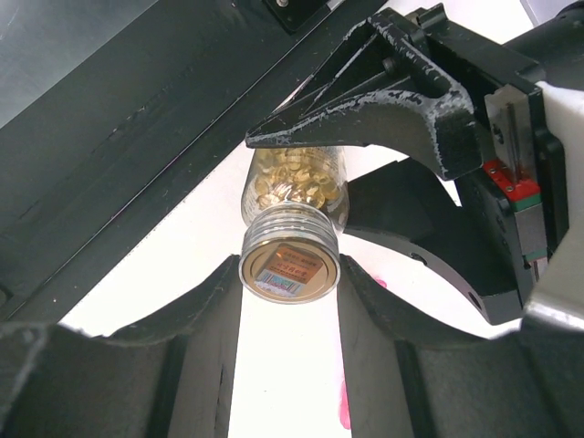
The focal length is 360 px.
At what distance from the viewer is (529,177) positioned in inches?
3.90

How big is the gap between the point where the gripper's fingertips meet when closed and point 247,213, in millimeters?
33

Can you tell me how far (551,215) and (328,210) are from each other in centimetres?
8.2

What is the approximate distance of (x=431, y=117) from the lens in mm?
87

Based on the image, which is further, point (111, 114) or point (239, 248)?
point (239, 248)

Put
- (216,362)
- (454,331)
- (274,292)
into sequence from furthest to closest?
(274,292) > (216,362) > (454,331)

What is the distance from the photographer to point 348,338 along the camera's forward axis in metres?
0.117

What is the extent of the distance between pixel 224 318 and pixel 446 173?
0.074 m

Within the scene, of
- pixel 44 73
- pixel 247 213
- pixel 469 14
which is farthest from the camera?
pixel 469 14

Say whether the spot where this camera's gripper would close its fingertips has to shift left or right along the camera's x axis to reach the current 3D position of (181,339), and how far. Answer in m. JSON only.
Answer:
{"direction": "left", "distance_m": 0.020}

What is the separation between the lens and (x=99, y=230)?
0.373 metres

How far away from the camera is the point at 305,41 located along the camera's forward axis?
1.412 feet

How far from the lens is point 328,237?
0.137 metres

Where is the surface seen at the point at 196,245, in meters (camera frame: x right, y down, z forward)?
(-0.110, 0.024, 0.407)

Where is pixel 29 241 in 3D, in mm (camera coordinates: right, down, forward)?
(-263, 18, 352)

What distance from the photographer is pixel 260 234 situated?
0.438 feet

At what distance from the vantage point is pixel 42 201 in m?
0.352

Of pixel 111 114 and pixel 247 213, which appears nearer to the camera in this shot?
pixel 247 213

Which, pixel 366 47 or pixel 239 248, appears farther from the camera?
pixel 239 248

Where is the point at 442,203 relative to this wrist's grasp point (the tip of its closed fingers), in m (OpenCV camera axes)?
(0.069, -0.027, 0.011)

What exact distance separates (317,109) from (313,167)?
26 mm

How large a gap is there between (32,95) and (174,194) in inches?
6.37

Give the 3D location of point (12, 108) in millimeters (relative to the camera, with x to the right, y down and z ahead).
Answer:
(-269, -111, 338)

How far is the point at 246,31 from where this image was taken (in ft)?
1.322

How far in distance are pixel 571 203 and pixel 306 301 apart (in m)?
0.095

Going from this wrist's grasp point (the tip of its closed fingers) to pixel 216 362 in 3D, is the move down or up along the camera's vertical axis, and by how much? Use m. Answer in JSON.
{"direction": "down", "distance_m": 0.020}

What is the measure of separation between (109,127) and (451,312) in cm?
51.6
